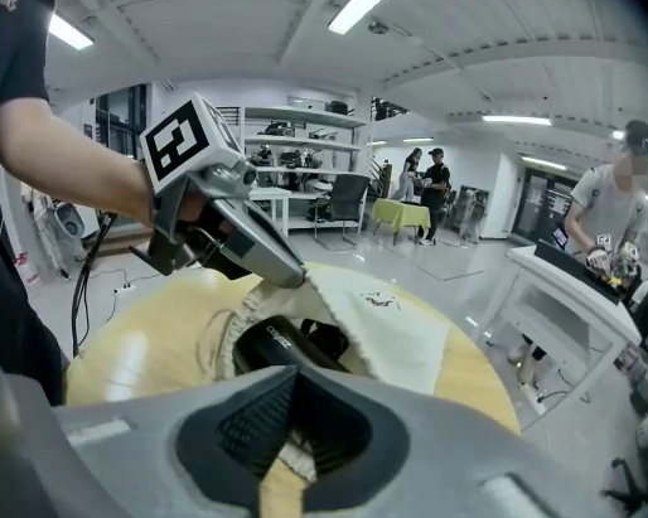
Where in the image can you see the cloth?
[388,332]

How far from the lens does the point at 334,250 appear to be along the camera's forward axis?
2.742 metres

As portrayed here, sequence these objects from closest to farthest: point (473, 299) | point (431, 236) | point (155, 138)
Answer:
point (155, 138)
point (473, 299)
point (431, 236)

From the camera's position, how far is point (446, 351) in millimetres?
263

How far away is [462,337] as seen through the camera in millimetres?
293

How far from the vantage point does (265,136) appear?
226.1 cm

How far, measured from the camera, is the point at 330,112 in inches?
97.90

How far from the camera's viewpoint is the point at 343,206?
2.628m

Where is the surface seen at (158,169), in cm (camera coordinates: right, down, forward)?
(-12.5, -7.3, 10.9)

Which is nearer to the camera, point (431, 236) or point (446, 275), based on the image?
point (446, 275)

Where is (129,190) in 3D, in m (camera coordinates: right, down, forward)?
(-0.174, -0.067, 0.118)

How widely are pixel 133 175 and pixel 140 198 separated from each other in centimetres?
2.3

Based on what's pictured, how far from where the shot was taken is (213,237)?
0.150m

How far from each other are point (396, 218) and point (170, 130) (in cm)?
315.7

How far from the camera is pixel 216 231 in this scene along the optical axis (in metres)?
0.150

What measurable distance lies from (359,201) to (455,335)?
259.1 cm

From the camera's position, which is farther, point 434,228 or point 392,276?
point 434,228

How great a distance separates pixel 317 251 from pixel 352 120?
2.122m
